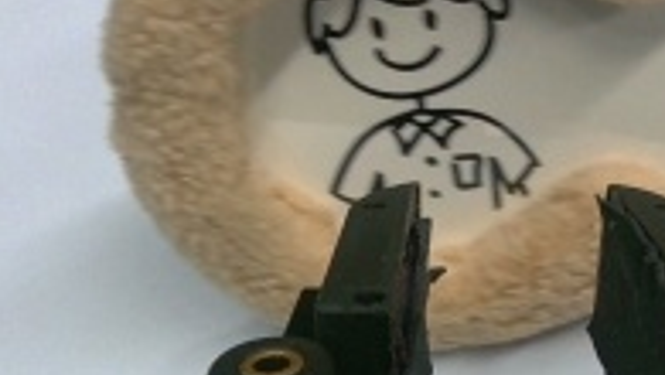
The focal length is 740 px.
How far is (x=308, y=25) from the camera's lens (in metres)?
0.151

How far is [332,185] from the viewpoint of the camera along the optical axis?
17.0 cm

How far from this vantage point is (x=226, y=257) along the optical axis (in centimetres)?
16.6

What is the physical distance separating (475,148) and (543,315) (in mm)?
45

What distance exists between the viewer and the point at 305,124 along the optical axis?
163 mm

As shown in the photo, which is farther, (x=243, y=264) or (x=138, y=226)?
(x=138, y=226)

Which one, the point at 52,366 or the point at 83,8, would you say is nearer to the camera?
the point at 52,366

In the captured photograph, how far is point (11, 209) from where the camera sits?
0.826ft

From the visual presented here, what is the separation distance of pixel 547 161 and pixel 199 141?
76 millimetres

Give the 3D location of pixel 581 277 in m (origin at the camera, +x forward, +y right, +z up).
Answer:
(0.167, 0.058, -0.021)

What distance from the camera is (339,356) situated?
77 mm

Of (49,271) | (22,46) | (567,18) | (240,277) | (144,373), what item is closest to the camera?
(567,18)

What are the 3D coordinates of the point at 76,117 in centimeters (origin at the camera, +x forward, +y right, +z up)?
(27.9, -8.9, 2.4)

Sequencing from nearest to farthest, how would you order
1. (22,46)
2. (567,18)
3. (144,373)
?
(567,18)
(144,373)
(22,46)

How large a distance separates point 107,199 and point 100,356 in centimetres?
6.0

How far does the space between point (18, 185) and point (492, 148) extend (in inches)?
6.57

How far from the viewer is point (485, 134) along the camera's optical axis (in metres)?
0.163

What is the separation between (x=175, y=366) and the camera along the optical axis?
200 mm

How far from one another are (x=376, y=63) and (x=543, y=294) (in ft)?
0.219

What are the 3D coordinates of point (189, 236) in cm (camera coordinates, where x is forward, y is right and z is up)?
(16.4, -3.0, -1.1)

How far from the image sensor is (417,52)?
153mm

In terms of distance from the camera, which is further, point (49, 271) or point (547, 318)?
point (49, 271)

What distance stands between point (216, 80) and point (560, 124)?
0.074 metres
